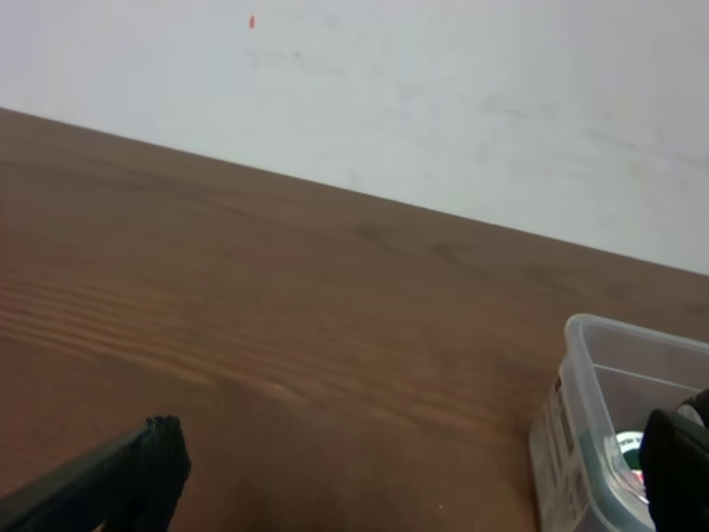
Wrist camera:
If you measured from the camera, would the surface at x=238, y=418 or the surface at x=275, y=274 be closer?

the surface at x=238, y=418

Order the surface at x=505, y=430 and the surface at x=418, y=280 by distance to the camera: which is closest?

the surface at x=505, y=430

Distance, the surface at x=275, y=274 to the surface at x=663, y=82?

about 46.5 centimetres

